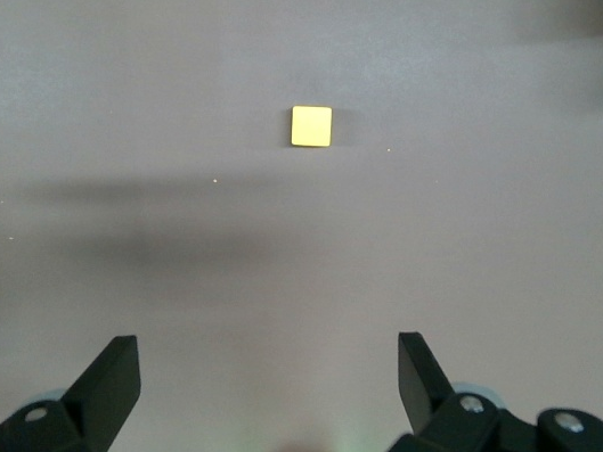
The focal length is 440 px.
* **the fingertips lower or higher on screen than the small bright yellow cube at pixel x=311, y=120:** lower
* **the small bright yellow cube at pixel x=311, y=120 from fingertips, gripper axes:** right: 3 centimeters, then up: 9 centimeters, then forward: 41 centimeters
